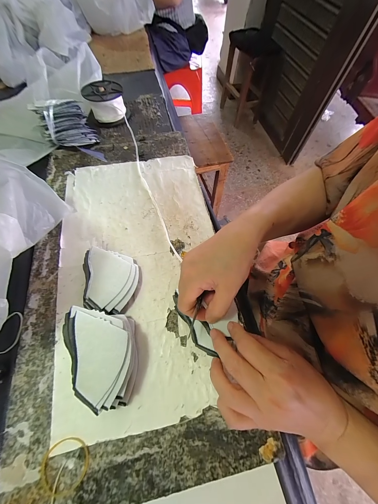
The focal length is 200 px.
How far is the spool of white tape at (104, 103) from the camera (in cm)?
48.5
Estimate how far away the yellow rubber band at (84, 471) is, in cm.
20.8
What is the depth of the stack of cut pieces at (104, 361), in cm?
23.8
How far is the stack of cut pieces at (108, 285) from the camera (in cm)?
29.1
